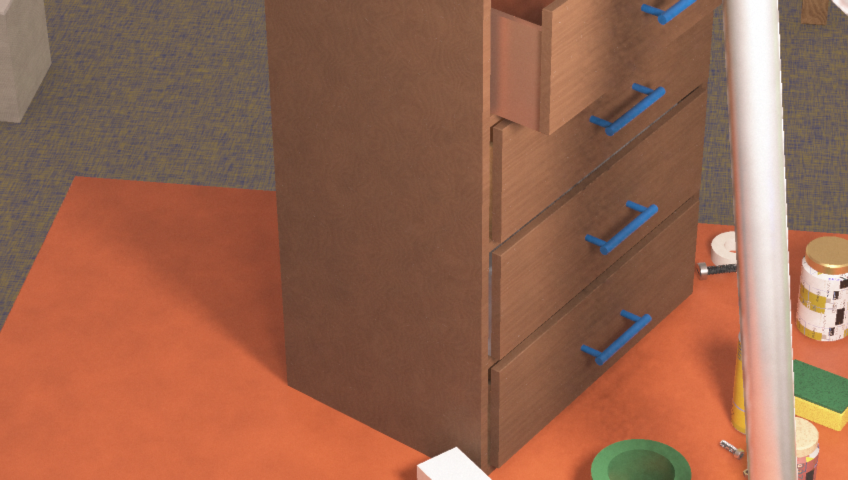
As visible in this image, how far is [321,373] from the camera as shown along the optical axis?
267.5 centimetres

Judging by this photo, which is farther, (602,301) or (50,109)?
(50,109)

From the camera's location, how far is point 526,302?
2.49m

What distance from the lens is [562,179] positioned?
2455 mm

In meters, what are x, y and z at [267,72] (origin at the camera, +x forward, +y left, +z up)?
(4.904, 0.341, 0.365)

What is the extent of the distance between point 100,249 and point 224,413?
1.258 ft

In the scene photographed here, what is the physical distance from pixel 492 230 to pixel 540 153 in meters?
0.10

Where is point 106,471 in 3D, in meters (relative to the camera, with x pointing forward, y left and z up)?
(2.607, 0.368, -0.268)

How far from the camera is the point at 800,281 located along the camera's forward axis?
109.04 inches

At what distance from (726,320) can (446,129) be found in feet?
2.11

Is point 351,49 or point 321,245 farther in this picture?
point 321,245

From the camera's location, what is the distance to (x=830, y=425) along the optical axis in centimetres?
265.0

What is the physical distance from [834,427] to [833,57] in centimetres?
240.0

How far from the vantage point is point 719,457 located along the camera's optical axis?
261.5cm

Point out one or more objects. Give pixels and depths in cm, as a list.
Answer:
- bolt (713, 270): 288.6 cm

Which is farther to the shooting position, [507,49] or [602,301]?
[602,301]

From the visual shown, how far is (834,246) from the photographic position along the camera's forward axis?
2747 millimetres

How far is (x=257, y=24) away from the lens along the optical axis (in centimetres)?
507.1
